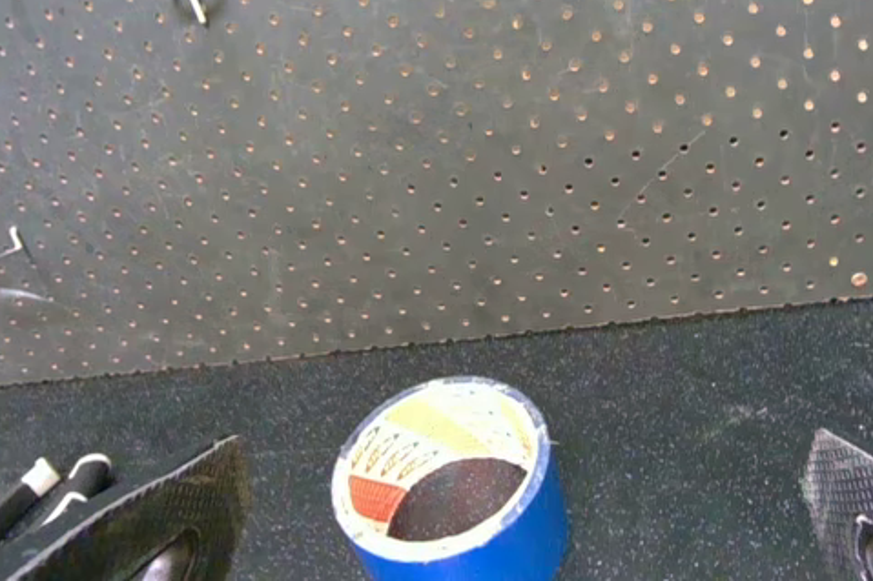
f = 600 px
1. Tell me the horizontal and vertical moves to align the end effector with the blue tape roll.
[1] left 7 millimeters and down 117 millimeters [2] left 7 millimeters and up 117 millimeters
1
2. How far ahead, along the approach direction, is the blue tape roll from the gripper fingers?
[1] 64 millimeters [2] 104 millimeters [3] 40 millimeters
1
